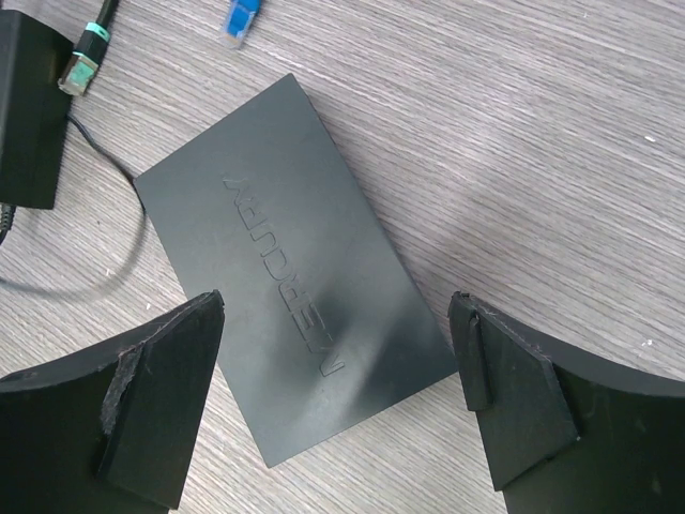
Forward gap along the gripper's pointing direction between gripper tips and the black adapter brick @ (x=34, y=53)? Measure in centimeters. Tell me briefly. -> Roughly 16.5 centimetres.
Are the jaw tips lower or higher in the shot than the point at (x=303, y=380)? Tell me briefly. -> The jaw tips are higher in the shot.
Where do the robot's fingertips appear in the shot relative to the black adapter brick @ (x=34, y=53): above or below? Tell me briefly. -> The robot's fingertips appear below the black adapter brick @ (x=34, y=53) in the shot.
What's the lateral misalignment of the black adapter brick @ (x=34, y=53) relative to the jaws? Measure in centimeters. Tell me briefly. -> Best guess: 17.9 centimetres left.
